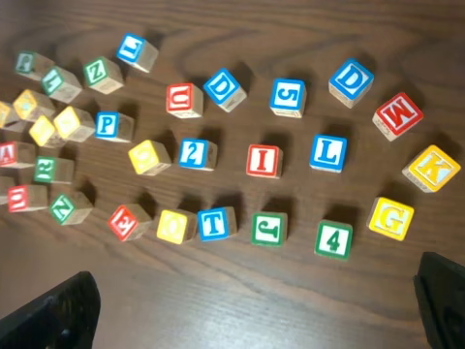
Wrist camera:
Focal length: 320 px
Query: Which direction, right or left, should a viewer glance to move from the blue-bordered cube near (287, 105) over to the block near (429, 171) in this picture?
Result: right
Query: Were the block near (429, 171) and the blue-bordered cube near (287, 105) swapped, would the camera then see the blue-bordered cube near (287, 105) to the left or right of the block near (429, 171)?
Result: right
Query: If the photo were rotated 90 degrees clockwise, which would be further right: the blue-bordered cube near (287, 105) or the block near (429, 171)?
Result: the blue-bordered cube
